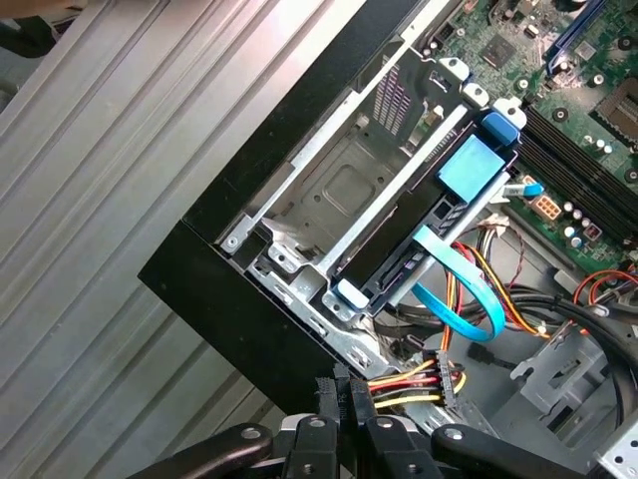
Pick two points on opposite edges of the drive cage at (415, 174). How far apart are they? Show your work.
Physical span ≈ 13.8 cm
Edges: (295, 317), (485, 93)
Span in the image = sqrt((485 - 295)^2 + (317 - 93)^2) = 294 px
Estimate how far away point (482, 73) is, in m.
0.321
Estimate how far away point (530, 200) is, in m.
0.310
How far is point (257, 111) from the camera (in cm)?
35.7
